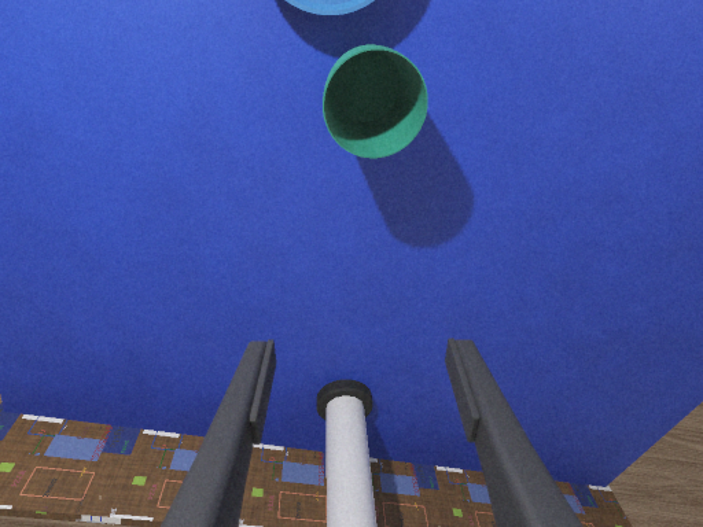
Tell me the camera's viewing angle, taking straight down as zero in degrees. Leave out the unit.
34

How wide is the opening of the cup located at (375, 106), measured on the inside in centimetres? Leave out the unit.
8.4

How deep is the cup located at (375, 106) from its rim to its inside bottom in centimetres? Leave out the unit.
8.6

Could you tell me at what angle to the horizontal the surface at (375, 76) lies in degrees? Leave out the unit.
0

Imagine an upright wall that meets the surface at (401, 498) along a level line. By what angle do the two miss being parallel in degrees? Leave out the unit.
0

